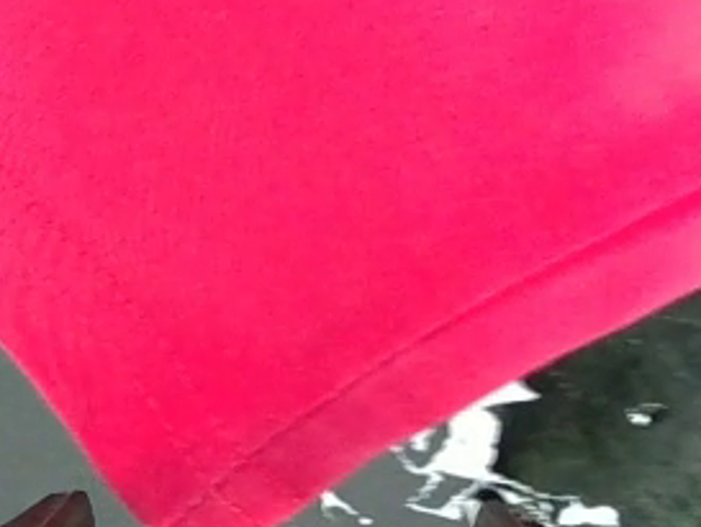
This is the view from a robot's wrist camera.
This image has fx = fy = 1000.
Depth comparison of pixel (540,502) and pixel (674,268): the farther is pixel (540,502).
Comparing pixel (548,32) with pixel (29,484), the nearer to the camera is pixel (548,32).
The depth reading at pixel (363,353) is 13.6 centimetres.
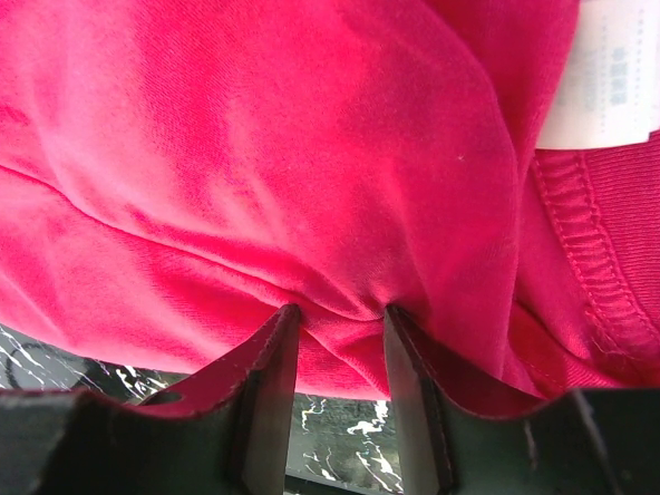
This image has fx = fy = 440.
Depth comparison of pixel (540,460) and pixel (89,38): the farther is pixel (89,38).
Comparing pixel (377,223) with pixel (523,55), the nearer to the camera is pixel (523,55).
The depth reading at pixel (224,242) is 14.1 centimetres.
